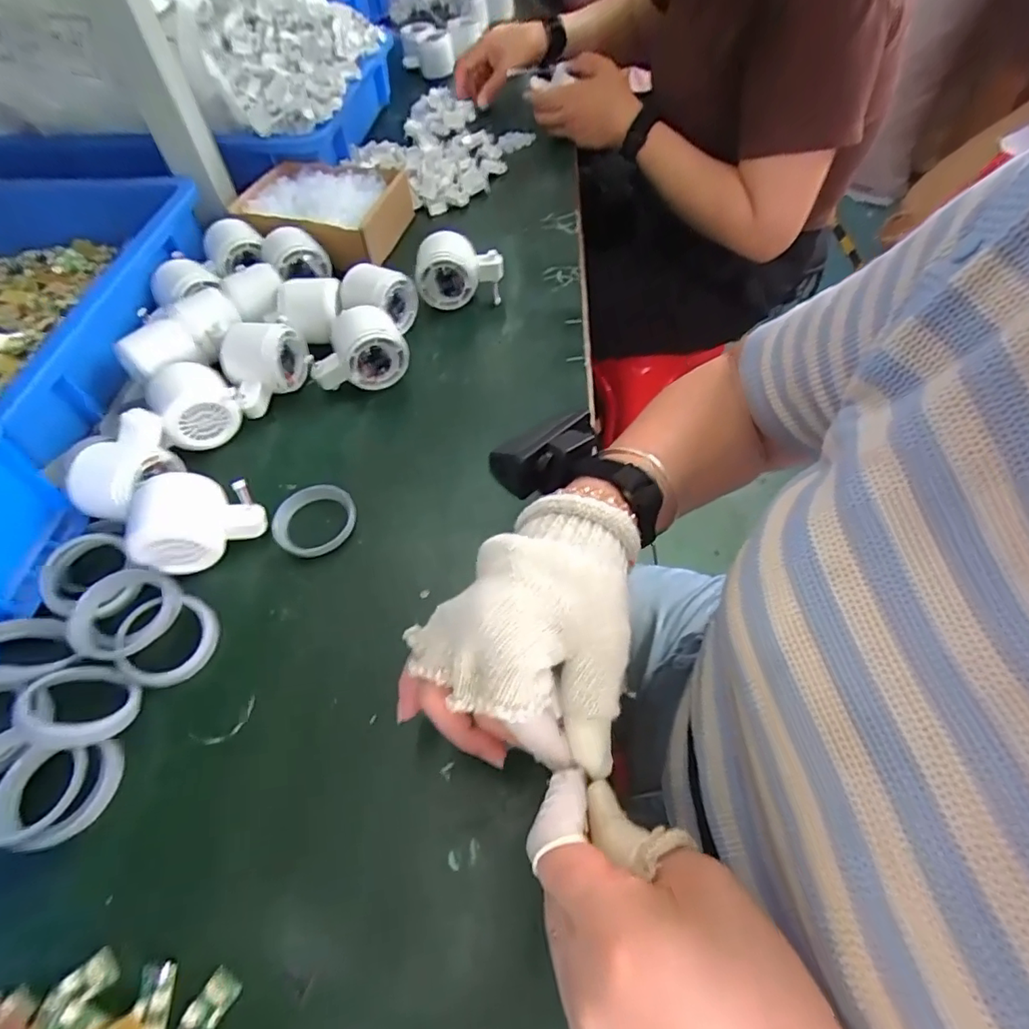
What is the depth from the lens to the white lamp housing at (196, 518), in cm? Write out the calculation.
Edge pixels: (125, 524), (268, 524)
Physical span across the line of sight ≈ 10.1 cm
Span in pixels = 268 - 125 = 143 px
Focal length ≈ 540 px
Depth = focal length × physical span / span in pixels = 540 × 10.1 / 143 = 38.1 cm
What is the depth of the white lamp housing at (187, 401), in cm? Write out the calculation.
Edge pixels: (148, 407), (241, 407)
Physical span across the line of sight ≈ 7.8 cm
Span in pixels = 241 - 148 = 93 px
Depth = focal length × physical span / span in pixels = 540 × 7.8 / 93 = 45.3 cm
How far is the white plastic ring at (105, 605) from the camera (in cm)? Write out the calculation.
Edge pixels: (72, 649), (172, 578)
Physical span across the line of sight ≈ 8.0 cm
Span in pixels = √((172 - 72)² + (649 - 578)²) = 123 px
Depth = focal length × physical span / span in pixels = 540 × 8.0 / 123 = 35.1 cm
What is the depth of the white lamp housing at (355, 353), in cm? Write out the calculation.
Edge pixels: (311, 368), (408, 367)
Physical span across the line of sight ≈ 8.7 cm
Span in pixels = √((408 - 311)² + (368 - 367)²) = 97 px
Depth = focal length × physical span / span in pixels = 540 × 8.7 / 97 = 48.4 cm
